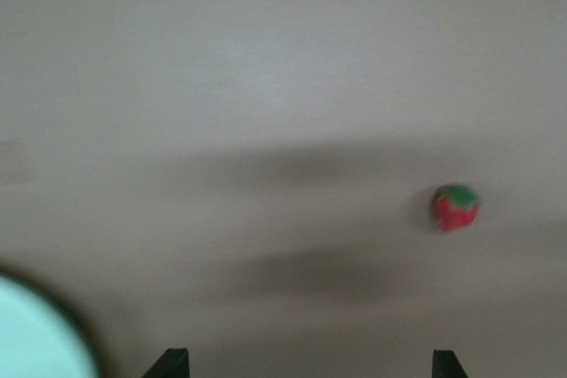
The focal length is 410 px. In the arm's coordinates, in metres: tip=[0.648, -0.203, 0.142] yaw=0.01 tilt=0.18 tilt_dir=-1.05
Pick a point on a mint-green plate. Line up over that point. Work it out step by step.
Mint-green plate: pixel (37, 351)
Spot straight below the gripper: (306, 239)
Error right in the image ≈ -0.201 m
Error up in the image ≈ -0.076 m
Image right, in the arm's axes = (cos(yaw), sin(yaw)) = (cos(0.01), sin(0.01)) = (1.000, 0.010)
Image up, in the arm's axes = (-sin(yaw), cos(yaw)) = (-0.010, 1.000)
Move = error right × image right + error up × image up = -0.201 × (1.000, 0.010) + (-0.076) × (-0.010, 1.000) = (-0.200, -0.078) m
New position = tip + move = (0.648, -0.203) + (-0.200, -0.078) = (0.448, -0.281) m
Length of the move = √((-0.200)² + (-0.078)²) = 0.215 m
Lined up before moving (within 0.02 m)? 0.215 ≥ 0.02, so no
